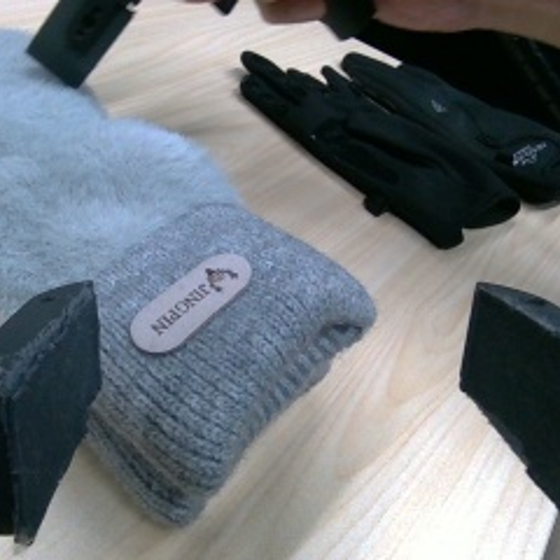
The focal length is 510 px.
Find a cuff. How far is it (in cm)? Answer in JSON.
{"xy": [211, 304], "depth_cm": 14.2}
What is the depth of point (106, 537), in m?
0.150
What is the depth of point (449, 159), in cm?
33.0
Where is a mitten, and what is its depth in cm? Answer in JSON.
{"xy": [38, 148], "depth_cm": 18.0}
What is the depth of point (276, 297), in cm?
14.4
